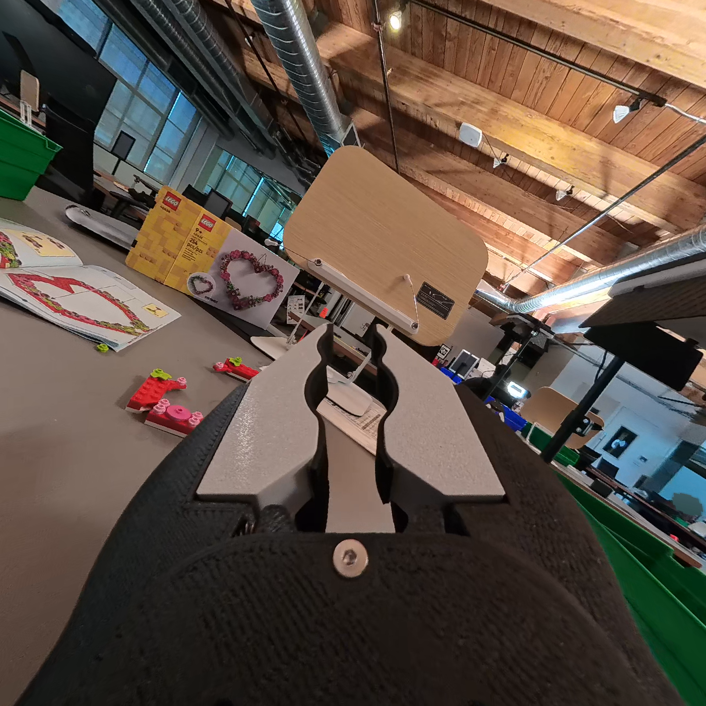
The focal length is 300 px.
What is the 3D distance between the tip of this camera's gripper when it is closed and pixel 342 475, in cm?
19.2

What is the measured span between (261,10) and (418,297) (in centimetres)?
361.0

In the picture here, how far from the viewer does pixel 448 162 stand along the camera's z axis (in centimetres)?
427.9

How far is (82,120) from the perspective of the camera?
69.41 inches

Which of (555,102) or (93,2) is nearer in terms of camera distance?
(555,102)

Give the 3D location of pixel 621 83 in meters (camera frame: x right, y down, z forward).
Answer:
(1.994, -2.000, 2.199)

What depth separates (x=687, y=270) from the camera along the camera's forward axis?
1.203 ft

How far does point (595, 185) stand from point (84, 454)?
3982 mm

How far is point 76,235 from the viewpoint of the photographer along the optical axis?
460 millimetres

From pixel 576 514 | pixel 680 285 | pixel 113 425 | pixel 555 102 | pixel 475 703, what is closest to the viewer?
pixel 475 703

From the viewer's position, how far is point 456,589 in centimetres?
4.6

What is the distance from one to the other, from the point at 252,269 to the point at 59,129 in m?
2.275

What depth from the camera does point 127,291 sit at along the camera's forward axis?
36.7 cm

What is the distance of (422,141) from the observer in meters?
4.358

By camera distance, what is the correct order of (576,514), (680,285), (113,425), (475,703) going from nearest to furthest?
(475,703) → (576,514) → (113,425) → (680,285)

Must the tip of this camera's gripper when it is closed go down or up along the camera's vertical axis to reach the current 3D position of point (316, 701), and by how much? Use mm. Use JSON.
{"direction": "down", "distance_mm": 57}

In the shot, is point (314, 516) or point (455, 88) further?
point (455, 88)

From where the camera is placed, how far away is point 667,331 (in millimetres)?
546

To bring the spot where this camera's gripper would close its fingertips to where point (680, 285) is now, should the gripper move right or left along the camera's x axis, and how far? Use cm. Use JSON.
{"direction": "right", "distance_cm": 40.4}

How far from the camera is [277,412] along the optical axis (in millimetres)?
85

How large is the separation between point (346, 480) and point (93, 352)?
0.243 meters

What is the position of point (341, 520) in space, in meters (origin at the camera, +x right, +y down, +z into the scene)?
(-0.009, 0.131, 0.232)

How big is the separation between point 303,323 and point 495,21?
297.9 cm

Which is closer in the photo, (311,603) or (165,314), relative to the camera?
(311,603)

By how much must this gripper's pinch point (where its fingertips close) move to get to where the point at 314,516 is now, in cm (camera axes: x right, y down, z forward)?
(-2.7, 13.0, 5.8)

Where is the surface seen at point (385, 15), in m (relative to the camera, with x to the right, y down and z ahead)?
(0.319, -3.269, 2.867)

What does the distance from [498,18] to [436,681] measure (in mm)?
3787
